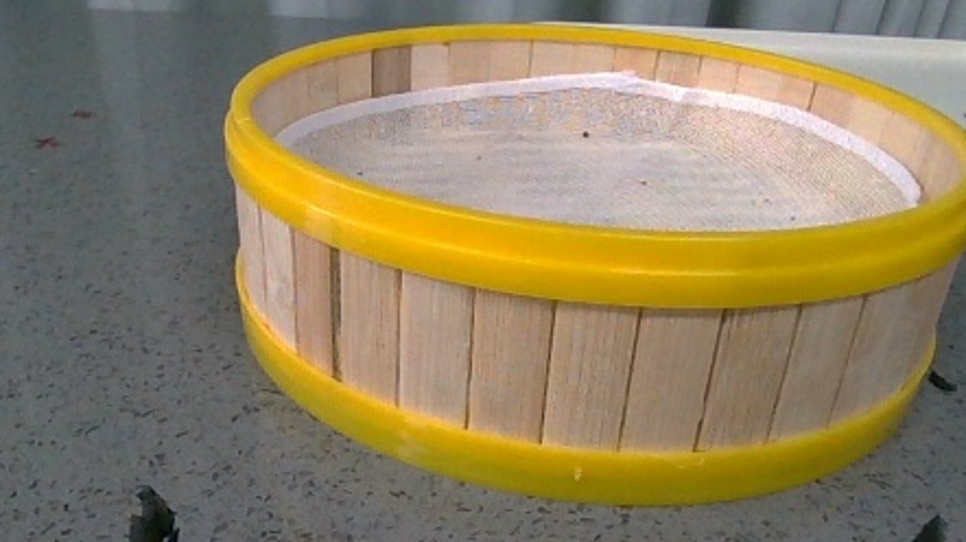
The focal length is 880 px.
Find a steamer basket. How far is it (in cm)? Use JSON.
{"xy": [501, 350], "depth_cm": 18.8}
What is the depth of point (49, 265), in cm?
29.7
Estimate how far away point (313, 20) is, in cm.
70.6
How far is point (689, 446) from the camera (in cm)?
19.6
